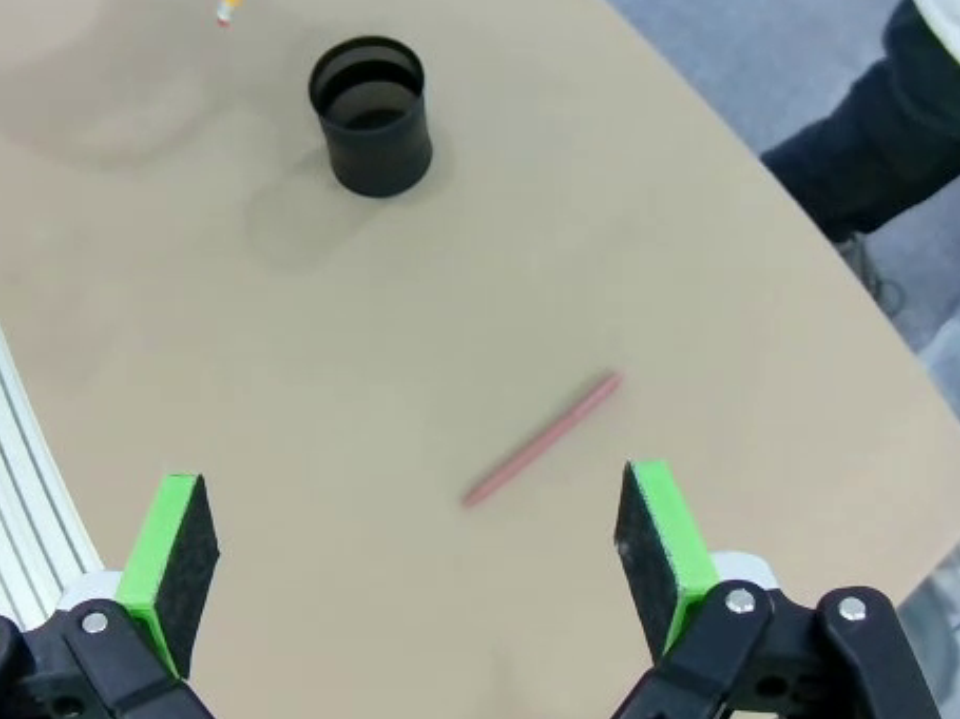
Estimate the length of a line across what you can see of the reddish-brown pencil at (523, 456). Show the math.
True size ~ 14.3 cm
Endpoints: (464, 506), (621, 375)
Size in the image = sqrt((621 - 464)**2 + (506 - 375)**2) = 204 px
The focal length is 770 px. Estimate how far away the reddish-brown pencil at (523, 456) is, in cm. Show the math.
Distance = focal length * true size / size in the image = 770 * 14.3 / 204 = 54.0 cm
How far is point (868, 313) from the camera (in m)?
0.52
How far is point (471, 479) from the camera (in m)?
0.51
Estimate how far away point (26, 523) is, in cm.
65.5
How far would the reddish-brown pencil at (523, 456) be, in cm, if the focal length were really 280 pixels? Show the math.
Distance = focal length * true size / size in the image = 280 * 14.3 / 204 = 19.6 cm
